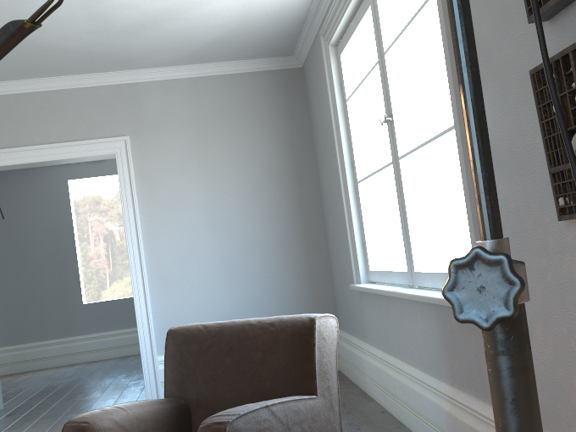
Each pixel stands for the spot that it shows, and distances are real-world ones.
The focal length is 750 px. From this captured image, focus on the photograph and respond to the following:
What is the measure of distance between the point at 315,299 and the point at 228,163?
1.38 m

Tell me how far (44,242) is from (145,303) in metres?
4.43

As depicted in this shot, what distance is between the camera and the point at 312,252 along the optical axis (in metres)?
6.50

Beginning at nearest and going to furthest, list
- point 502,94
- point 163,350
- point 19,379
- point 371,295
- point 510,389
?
point 510,389
point 502,94
point 371,295
point 163,350
point 19,379

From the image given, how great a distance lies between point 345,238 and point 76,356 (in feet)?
19.1

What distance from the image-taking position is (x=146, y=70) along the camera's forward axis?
6.40 m

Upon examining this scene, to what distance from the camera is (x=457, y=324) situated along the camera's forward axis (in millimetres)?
3130

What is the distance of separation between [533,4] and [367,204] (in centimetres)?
464

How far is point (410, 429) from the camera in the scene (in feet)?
13.3

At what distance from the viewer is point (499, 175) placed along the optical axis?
2.48 metres

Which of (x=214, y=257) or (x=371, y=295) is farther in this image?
(x=214, y=257)

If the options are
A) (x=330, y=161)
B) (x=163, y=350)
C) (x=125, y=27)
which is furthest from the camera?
(x=163, y=350)

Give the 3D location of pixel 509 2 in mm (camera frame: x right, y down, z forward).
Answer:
(669, -647, 2234)

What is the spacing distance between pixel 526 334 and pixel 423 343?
332cm

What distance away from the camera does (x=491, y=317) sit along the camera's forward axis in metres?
0.47

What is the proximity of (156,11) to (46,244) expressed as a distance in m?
5.95

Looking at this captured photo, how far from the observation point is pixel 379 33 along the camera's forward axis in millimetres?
3976

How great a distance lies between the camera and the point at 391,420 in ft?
14.2

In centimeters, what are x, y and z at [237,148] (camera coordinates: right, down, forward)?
(-43, -58, 649)

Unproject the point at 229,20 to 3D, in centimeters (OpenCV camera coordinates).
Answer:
(-41, -138, 538)

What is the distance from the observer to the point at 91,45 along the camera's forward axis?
5.59m

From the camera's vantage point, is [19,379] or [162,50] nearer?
[162,50]

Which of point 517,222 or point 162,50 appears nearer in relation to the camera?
point 517,222
